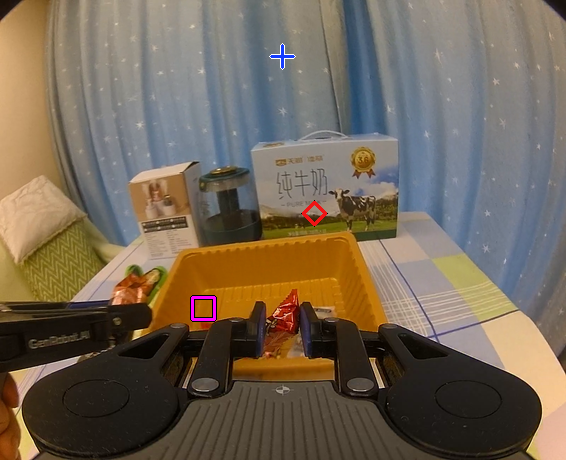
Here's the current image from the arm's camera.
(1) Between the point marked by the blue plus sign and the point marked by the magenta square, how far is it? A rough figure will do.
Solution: 703 millimetres
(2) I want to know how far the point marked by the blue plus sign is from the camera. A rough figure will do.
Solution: 631 millimetres
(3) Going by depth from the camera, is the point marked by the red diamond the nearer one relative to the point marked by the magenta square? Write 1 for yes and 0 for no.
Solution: 0
